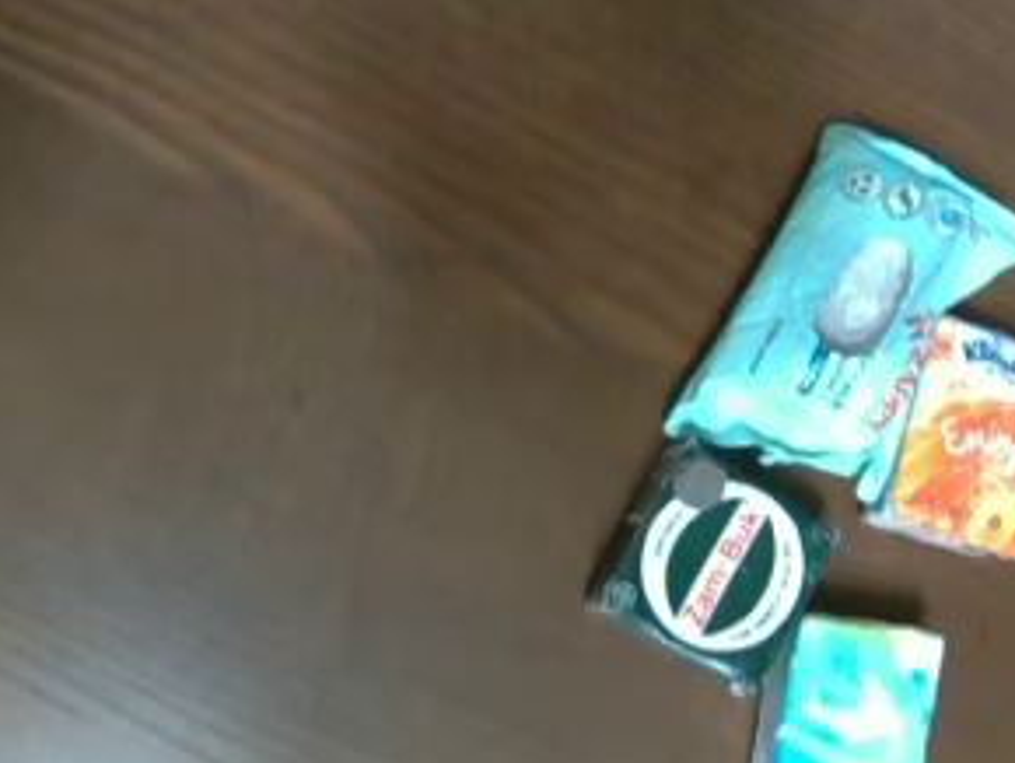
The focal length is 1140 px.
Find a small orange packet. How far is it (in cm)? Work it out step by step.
Position in the image: (964, 498)
Endpoints: (946, 544), (1014, 341)
Size in the image = sqrt((1014 - 946)**2 + (544 - 341)**2) = 214 px
Real size ~ 7.2 cm
Depth = focal length * real size / size in the image = 1140 * 7.2 / 214 = 38.4 cm
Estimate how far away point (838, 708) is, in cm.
37.9
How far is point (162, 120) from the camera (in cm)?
37.9
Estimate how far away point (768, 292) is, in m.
0.383
